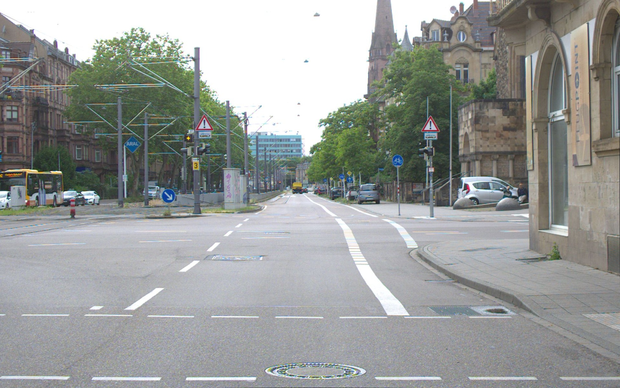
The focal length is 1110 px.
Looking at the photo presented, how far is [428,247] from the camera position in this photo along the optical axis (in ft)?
85.2

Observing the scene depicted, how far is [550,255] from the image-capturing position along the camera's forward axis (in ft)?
67.7

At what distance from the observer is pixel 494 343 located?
1031 cm

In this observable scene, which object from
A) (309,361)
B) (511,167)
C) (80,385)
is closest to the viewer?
(80,385)

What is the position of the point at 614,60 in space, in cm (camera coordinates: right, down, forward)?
(460, -193, 1663)

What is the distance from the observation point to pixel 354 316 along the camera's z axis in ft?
41.0

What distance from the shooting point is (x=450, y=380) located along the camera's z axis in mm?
8360

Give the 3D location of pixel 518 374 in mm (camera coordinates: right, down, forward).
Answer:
(1634, 1416, 8575)

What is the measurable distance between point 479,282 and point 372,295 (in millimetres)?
2404

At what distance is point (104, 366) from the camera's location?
29.3ft

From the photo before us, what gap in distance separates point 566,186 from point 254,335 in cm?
1167

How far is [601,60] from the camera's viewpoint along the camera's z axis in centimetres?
1686

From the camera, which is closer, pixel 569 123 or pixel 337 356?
pixel 337 356

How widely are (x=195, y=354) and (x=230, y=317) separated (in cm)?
263

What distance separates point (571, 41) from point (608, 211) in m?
3.62

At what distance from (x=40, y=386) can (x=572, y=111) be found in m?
12.7

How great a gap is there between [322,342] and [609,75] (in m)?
8.27

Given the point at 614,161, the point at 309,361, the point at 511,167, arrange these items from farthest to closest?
the point at 511,167 → the point at 614,161 → the point at 309,361

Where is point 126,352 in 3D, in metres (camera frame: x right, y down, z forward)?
(-1.58, 1.40, 9.62)

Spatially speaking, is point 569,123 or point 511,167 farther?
point 511,167

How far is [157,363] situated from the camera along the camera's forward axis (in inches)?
358

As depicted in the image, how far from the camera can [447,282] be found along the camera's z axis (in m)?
18.2

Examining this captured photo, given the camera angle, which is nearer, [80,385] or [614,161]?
[80,385]
